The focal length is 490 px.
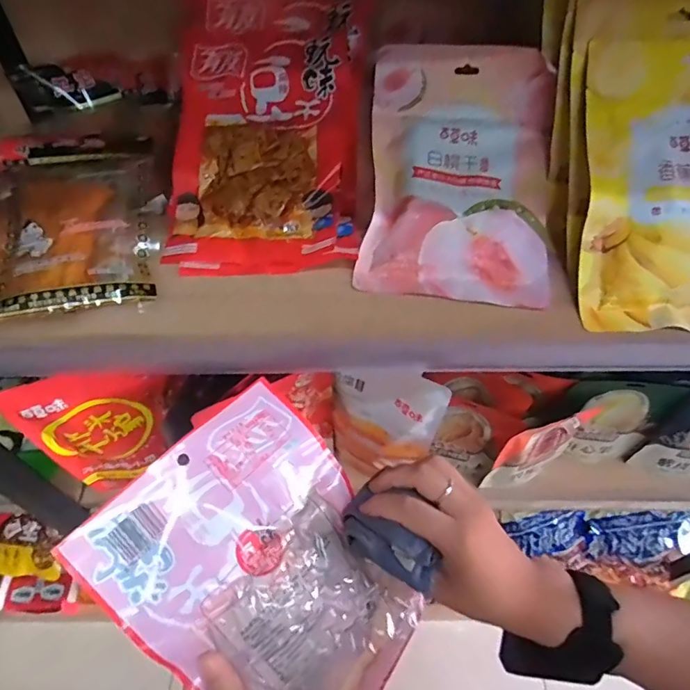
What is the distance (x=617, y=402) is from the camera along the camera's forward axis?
598 millimetres

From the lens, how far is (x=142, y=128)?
539 millimetres

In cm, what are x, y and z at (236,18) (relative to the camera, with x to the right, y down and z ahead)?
(-10.8, -32.3, 48.7)

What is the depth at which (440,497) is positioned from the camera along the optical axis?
13.58 inches

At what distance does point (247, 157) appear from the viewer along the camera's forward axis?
472 mm

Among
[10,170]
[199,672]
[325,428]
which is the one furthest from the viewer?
[325,428]

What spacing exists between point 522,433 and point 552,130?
1.036ft

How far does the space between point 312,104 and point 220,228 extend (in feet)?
0.515

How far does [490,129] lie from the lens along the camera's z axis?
0.459m

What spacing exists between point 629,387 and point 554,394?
0.080 meters

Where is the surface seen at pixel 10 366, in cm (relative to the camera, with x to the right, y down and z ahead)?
(-27.5, 1.7, 40.4)

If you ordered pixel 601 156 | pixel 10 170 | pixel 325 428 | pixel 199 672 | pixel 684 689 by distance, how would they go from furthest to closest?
1. pixel 325 428
2. pixel 10 170
3. pixel 601 156
4. pixel 684 689
5. pixel 199 672

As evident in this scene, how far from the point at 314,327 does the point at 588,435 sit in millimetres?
435

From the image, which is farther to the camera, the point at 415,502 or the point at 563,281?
the point at 563,281

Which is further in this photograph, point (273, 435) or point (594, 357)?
point (594, 357)

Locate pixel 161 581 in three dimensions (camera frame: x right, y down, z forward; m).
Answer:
(-0.109, 0.141, 0.294)

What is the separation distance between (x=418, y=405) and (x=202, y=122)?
0.362 metres

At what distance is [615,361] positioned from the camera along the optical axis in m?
0.406

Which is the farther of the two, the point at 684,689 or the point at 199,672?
the point at 684,689

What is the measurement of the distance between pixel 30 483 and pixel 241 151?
0.444 metres

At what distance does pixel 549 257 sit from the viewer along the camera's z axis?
1.451ft

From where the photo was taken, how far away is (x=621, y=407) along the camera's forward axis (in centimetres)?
60.3

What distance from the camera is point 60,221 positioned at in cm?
42.7
